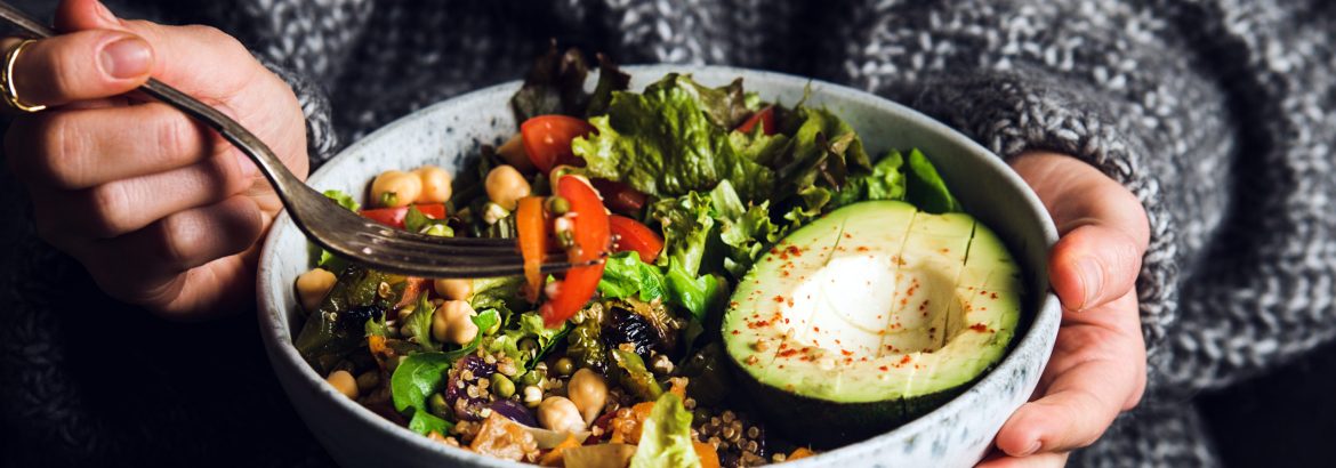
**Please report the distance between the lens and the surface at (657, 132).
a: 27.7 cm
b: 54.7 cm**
b

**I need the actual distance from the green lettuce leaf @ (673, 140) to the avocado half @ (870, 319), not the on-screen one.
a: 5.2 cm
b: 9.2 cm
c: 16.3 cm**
b

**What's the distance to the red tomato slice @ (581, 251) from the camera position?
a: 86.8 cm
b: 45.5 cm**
b

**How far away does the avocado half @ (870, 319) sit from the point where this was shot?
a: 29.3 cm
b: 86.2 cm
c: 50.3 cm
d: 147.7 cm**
c

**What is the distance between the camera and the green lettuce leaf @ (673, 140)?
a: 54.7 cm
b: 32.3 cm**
a

